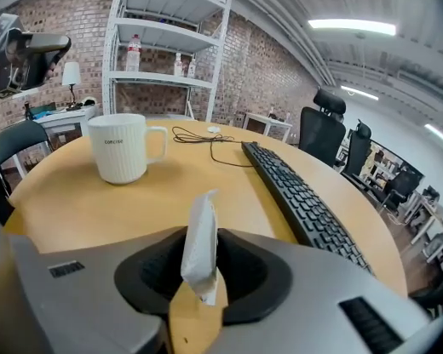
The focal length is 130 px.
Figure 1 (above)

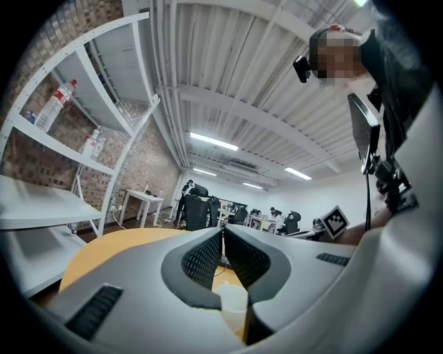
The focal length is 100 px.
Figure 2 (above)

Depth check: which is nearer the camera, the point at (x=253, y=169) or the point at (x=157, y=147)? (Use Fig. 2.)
The point at (x=157, y=147)
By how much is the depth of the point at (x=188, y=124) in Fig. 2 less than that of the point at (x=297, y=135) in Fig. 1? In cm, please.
110.3 cm
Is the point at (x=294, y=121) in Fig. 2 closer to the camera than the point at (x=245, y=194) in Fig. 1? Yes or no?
No
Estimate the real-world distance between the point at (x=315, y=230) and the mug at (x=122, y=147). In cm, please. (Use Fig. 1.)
Around 28.6 cm
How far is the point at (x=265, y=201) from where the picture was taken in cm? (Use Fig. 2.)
Around 467.3 cm
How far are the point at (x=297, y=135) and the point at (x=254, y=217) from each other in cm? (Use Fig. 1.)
Around 456.4 cm
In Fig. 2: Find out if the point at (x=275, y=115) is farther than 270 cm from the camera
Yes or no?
No
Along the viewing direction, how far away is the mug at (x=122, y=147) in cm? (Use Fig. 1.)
Around 14.3 cm
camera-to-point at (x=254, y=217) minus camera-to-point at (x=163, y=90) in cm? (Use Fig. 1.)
Around -108.4 cm
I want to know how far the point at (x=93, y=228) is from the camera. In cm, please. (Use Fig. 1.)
Around 10.3 cm
